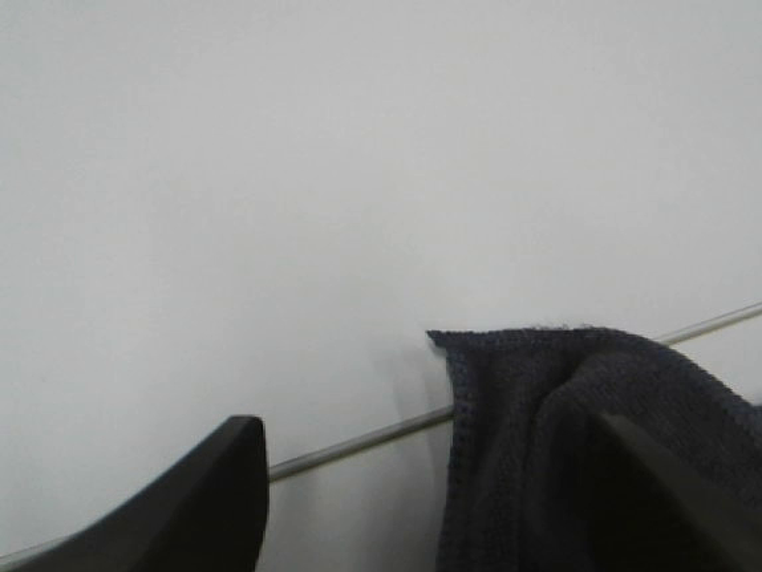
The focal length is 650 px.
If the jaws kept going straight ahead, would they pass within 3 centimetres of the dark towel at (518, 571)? No.
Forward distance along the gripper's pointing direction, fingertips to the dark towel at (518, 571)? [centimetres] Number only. 2
